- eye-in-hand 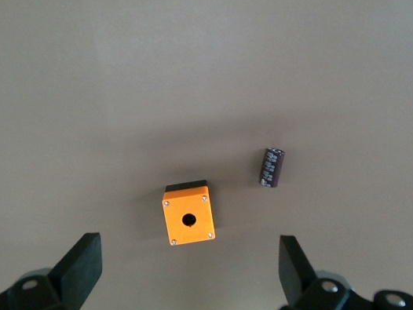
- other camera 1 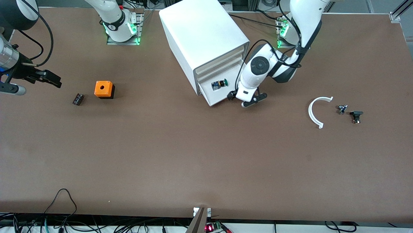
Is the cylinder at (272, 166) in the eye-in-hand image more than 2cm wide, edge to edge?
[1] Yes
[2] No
1
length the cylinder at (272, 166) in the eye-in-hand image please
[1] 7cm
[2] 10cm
1
